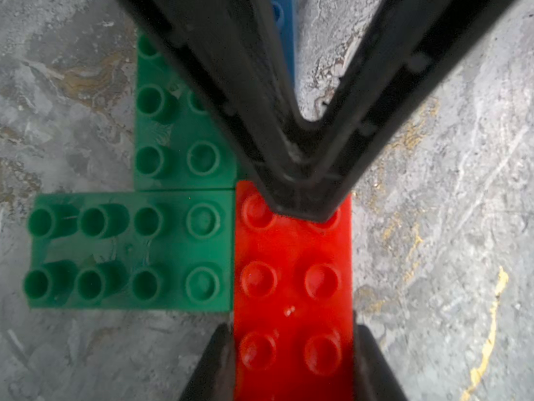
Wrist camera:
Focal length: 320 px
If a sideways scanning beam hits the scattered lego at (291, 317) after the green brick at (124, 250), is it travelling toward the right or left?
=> Right.
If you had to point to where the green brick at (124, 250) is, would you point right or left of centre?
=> Left.
